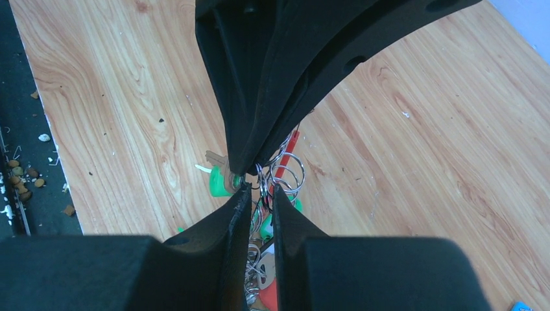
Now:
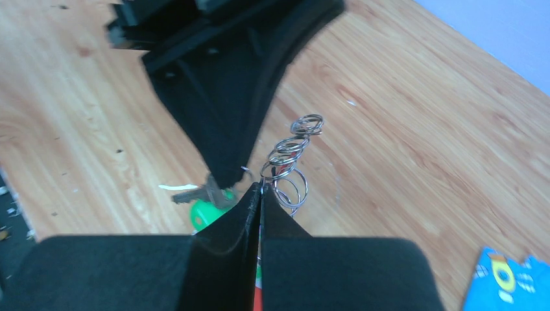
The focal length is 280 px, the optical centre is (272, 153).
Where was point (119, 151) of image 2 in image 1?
[161, 120]
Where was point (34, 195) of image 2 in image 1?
[74, 150]
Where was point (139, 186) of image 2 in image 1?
[175, 161]
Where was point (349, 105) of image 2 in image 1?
[403, 116]
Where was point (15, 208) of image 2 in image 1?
[55, 158]
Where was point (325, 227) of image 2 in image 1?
hidden
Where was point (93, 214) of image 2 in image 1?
[126, 181]
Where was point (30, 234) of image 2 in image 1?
[66, 187]
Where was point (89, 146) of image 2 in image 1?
[133, 109]
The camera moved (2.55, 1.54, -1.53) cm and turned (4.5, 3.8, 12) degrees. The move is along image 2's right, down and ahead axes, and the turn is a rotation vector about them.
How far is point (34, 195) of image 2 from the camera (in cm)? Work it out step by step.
In image 1: (74, 150)
Lens distortion: small
Without the rotation = (74, 150) rotated by (-4.5, -3.8, -12) degrees = (49, 218)
Disparity in y = 218 − 195 = 23 px
Pixels from centre = 218 − 153 = 65 px
Depth = (focal length × move down − pixels from centre × move ahead) ÷ disparity = (280 × 1.54 − 65 × (-1.53)) ÷ 23 = (431.2 − (-99.45)) ÷ 23 = 530.65 ÷ 23 = 23.1 cm
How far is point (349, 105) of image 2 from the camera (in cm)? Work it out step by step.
In image 1: (403, 116)
Lens distortion: small
Without the rotation = (403, 116) rotated by (-4.5, -3.8, -12) degrees = (372, 115)
Disparity in x = 372 − 349 = 23 px
Pixels from centre = 372 − 272 = 100 px
Depth = (focal length × move right − pixels from centre × move ahead) ÷ disparity = (280 × 2.55 − 100 × (-1.53)) ÷ 23 = (714 − (-153)) ÷ 23 = 867 ÷ 23 = 37.7 cm
